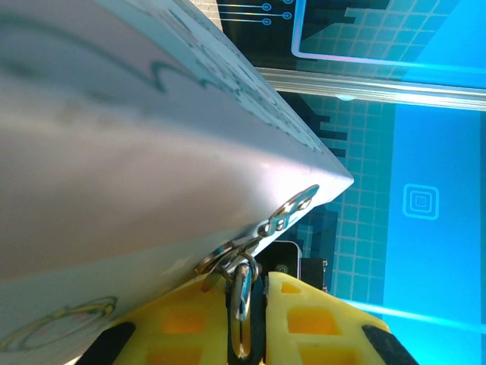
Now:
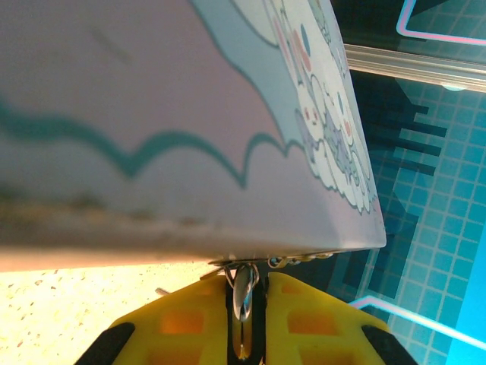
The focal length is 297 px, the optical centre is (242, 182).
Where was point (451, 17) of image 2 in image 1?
[331, 40]
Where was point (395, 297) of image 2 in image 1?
[331, 289]
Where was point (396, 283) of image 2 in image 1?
[330, 276]
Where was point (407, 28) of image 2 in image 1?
[300, 51]
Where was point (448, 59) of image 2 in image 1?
[337, 75]
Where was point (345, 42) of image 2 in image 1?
[250, 65]
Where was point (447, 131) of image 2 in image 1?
[347, 134]
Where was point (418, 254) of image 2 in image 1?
[343, 246]
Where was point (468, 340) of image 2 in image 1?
[393, 312]
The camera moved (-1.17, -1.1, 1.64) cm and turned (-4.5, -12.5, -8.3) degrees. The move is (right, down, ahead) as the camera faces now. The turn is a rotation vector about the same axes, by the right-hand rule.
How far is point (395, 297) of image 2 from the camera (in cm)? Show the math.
Same point in image 1: (331, 289)
Lens distortion: small
Without the rotation = (331, 289) rotated by (4.5, 12.5, 8.3) degrees = (387, 289)
Shift in x = 387 - 395 = -8 px, too small to triangulate
Depth by eye ≈ 58.8 cm
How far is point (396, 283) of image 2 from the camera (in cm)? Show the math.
Same point in image 1: (330, 276)
Lens distortion: small
Without the rotation = (330, 276) rotated by (4.5, 12.5, 8.3) degrees = (389, 275)
Shift in y = 275 - 283 = -8 px, too small to triangulate
Depth by eye ≈ 59.2 cm
